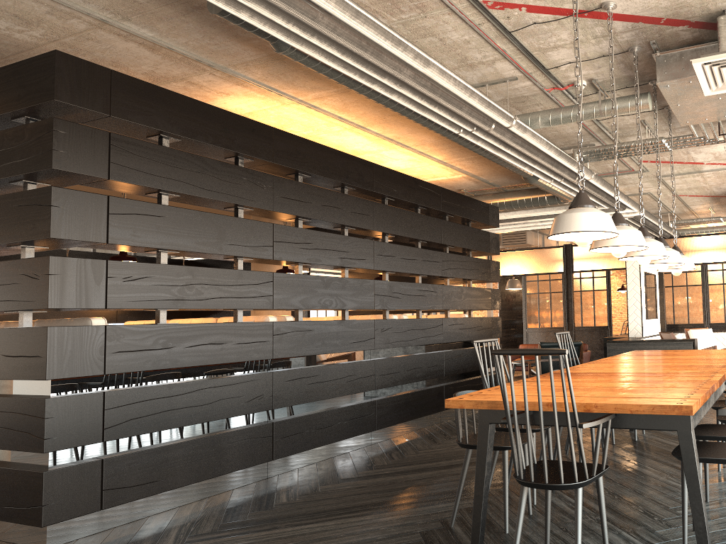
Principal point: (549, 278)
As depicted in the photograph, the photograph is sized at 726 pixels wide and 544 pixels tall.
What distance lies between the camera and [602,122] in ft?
19.4

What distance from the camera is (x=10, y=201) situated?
11.1ft

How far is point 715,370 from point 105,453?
12.1 feet

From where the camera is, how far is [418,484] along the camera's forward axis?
13.9 ft

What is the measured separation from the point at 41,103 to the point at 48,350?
1.39m

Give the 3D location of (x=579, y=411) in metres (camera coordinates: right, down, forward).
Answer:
(0.13, 0.57, 2.53)

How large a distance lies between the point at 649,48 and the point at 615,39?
306 millimetres

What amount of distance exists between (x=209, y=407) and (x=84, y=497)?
0.86 m

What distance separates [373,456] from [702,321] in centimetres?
896

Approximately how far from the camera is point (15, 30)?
3757mm

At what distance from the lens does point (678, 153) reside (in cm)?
715

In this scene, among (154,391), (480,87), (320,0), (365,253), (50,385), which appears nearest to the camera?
(320,0)

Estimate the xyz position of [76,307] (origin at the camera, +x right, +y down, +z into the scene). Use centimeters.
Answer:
(-267, 17, 332)

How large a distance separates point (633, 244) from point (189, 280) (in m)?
2.96

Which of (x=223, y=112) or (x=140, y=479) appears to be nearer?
(x=140, y=479)

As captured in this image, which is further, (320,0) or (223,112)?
(223,112)

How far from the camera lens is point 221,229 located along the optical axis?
4.21 meters

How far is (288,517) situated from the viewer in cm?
358

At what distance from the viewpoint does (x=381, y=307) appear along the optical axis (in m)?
5.82

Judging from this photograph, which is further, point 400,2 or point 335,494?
point 335,494

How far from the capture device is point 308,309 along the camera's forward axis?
4924 millimetres

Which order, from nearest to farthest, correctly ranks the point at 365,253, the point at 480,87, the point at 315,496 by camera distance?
the point at 315,496
the point at 480,87
the point at 365,253

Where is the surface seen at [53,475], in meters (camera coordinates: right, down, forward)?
(-2.67, 1.07, 3.18)
